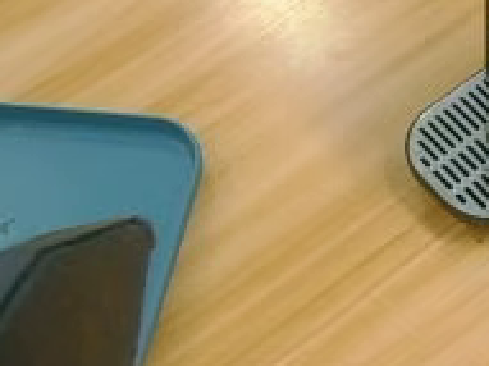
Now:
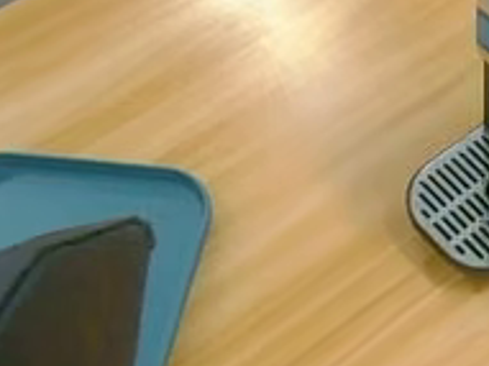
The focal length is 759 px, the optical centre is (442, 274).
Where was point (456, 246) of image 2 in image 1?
[458, 196]
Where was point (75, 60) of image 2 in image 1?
[58, 7]
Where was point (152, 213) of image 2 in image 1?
[141, 165]
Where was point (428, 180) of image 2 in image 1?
[428, 127]
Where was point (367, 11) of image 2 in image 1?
out of view
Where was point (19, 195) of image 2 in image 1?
[3, 148]
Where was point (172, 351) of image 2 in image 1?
[165, 307]
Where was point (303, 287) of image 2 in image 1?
[299, 240]
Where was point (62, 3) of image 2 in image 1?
out of view
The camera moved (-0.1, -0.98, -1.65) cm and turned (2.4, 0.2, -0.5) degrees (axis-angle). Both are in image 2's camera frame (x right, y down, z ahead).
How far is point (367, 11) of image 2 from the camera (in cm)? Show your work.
Match in image 1: out of view, so can't triangulate
Estimated depth ≈ 53.9 cm
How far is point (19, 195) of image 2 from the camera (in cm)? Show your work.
Match in image 1: (3, 148)
Lens distortion: small
With the camera's turn undone = (3, 148) rotated by (-2.4, -0.2, 0.5) degrees = (3, 176)
Parallax in y = 176 - 195 = -19 px
Pixels from centre = 176 - 274 = -98 px
Depth = (focal length * move down - pixels from centre * move ahead) / parallax = (759 * (-0.98) - (-98) * (-1.65)) / (-19) = (-743.82 - 161.7) / (-19) = -905.52 / (-19) = 47.7 cm
